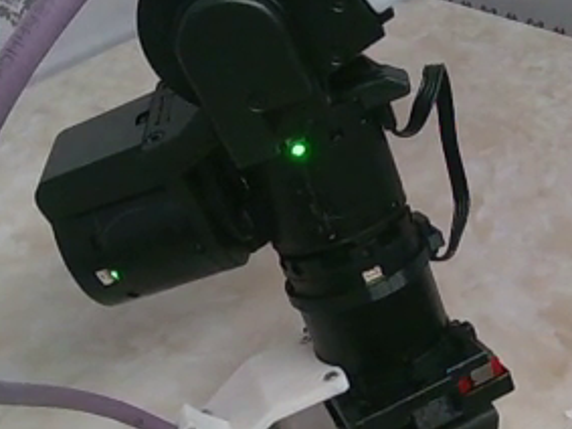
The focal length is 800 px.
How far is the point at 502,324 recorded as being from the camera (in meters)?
0.464

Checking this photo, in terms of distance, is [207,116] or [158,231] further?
[158,231]

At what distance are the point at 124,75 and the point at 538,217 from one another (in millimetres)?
405

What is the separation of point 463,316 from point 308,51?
0.892ft

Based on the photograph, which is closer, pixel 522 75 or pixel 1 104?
pixel 1 104

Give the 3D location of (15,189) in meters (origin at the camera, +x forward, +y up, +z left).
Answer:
(0.619, 0.017, 0.199)

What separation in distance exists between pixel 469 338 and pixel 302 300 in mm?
70

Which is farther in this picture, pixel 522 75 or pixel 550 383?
pixel 522 75

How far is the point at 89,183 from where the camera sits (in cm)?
29.0

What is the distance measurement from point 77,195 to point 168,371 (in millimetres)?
191

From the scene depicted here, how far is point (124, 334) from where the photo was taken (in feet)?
1.594

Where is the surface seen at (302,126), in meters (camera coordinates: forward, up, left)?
(0.258, 0.028, -0.006)

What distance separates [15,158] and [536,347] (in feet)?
1.405

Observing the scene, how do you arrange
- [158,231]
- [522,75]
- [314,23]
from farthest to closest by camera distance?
[522,75] > [158,231] > [314,23]

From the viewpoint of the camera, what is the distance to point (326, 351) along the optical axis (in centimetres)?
30.7

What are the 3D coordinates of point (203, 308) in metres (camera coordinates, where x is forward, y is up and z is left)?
(0.498, -0.059, 0.050)

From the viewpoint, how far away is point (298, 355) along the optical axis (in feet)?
1.061

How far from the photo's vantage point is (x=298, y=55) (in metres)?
0.237

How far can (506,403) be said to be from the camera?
416 mm

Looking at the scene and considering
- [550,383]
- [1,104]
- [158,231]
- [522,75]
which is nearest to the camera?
[1,104]

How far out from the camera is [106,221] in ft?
0.970

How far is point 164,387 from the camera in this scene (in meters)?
0.450

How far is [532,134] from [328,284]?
39.4 centimetres
